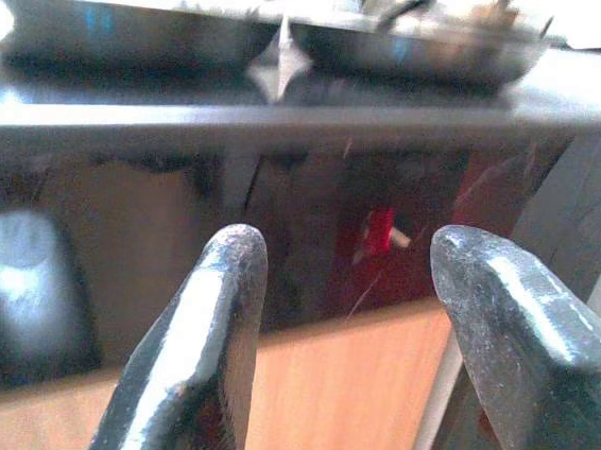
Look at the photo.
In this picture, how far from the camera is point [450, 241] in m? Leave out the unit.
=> 0.086
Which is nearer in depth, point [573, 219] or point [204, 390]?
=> point [204, 390]
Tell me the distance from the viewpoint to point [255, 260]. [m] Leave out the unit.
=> 0.084
